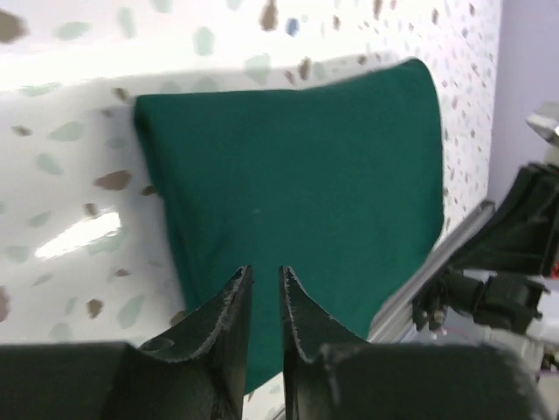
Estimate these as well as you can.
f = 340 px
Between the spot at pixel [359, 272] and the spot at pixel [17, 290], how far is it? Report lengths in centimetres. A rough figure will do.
26
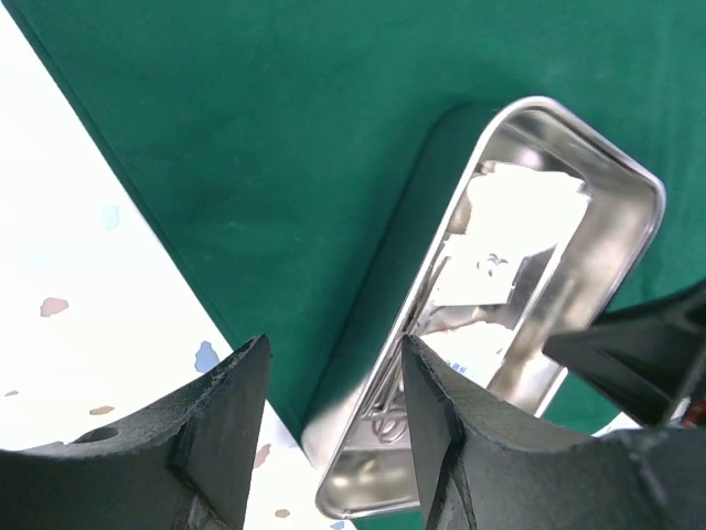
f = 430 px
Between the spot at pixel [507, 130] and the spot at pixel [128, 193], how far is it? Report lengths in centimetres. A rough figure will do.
18
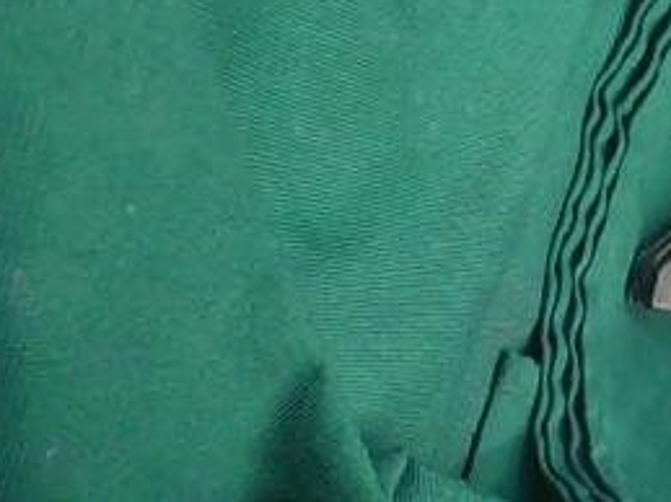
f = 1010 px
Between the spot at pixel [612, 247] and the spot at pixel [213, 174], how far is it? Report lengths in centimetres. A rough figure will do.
15
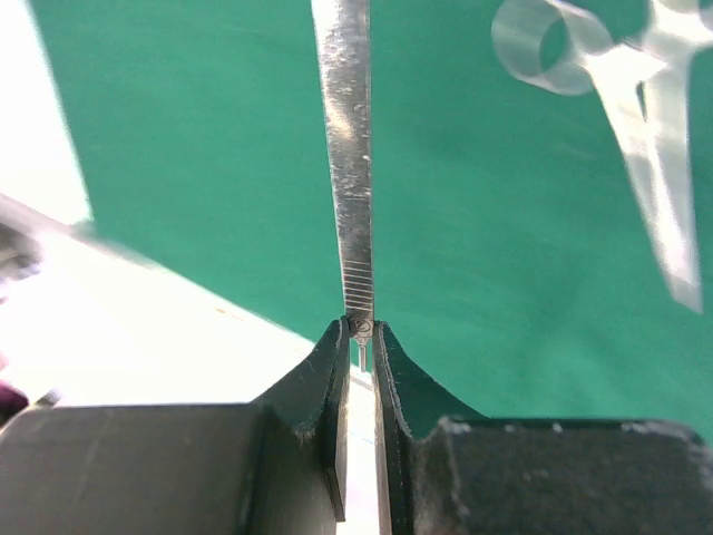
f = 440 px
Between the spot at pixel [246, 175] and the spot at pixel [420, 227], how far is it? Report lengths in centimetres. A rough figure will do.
10
